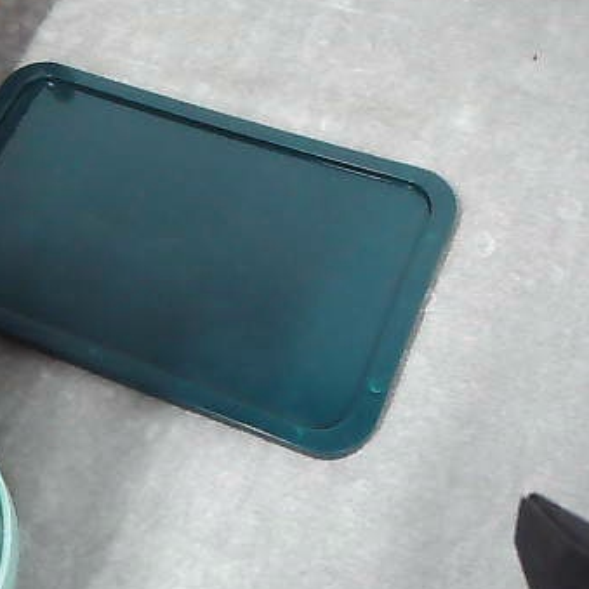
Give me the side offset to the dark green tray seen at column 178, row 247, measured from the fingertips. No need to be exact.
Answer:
left 3 centimetres
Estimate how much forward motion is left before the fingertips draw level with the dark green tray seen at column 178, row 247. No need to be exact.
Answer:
30 centimetres
